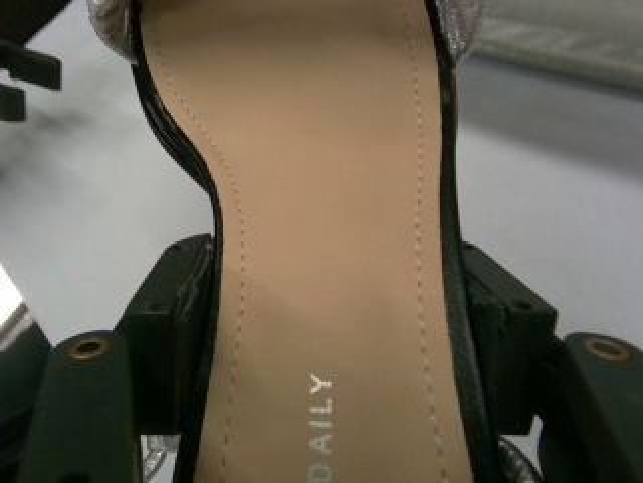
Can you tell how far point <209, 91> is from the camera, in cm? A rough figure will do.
approximately 9 cm
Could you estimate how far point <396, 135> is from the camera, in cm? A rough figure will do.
approximately 9 cm
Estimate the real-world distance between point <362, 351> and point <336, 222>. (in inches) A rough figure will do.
approximately 1 in
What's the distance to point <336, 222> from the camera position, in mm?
approximately 80 mm
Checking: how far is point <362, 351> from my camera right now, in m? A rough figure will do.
approximately 0.07 m
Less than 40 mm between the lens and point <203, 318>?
no
